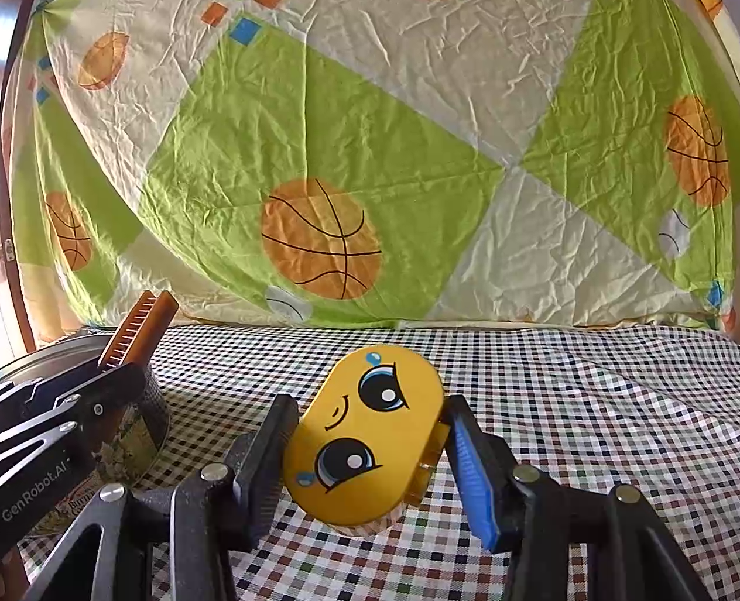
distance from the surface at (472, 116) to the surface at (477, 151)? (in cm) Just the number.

4.3

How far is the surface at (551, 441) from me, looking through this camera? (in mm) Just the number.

237

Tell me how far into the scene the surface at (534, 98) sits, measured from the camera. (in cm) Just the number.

34.5

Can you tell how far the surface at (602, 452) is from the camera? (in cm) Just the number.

21.3

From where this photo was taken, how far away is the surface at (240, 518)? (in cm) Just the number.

6.3

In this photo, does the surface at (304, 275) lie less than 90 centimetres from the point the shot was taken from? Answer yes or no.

yes

